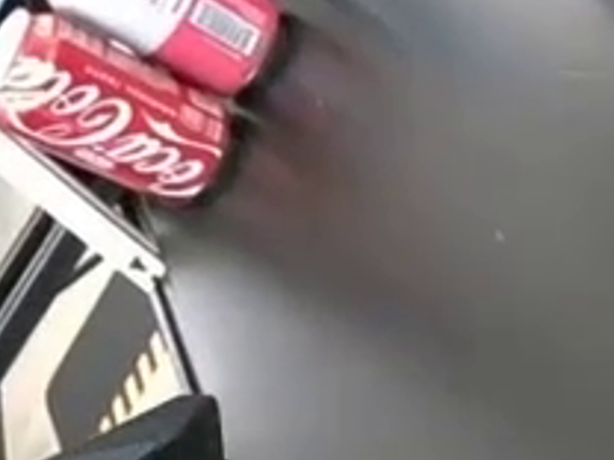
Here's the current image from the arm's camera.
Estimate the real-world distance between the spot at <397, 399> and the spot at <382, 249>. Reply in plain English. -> Roughly 72 millimeters in a straight line.
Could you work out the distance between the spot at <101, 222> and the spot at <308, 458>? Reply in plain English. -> They're about 247 millimeters apart.
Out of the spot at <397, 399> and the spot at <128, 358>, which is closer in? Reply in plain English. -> The spot at <397, 399> sits closer.
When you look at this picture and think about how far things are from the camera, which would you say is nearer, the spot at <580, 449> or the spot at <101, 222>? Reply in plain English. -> The spot at <580, 449>.
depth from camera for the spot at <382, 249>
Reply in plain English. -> The camera is 409 millimeters from the spot at <382, 249>.
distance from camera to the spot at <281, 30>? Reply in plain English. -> The depth is 574 millimeters.
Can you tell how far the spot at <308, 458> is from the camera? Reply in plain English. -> Roughly 394 millimeters.
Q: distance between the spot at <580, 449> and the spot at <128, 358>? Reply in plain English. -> The distance is about 2328 millimeters.
